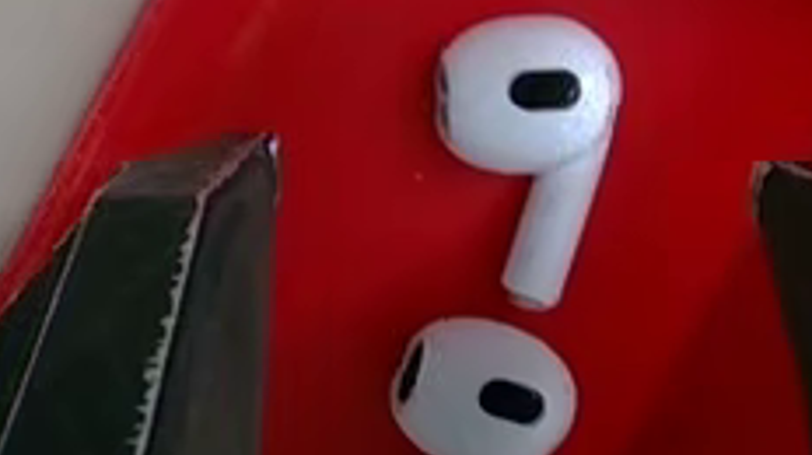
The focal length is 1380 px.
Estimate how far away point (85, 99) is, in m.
0.12
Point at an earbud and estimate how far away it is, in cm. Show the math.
Position in the image: (526, 85)
Edges: (530, 15), (530, 306)
Apparent size = 306 - 15 = 291 px
Real size ≈ 2.8 cm
Depth = focal length × real size / apparent size = 1380 × 2.8 / 291 = 13.3 cm
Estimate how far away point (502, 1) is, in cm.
12.8
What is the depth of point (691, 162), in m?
0.14
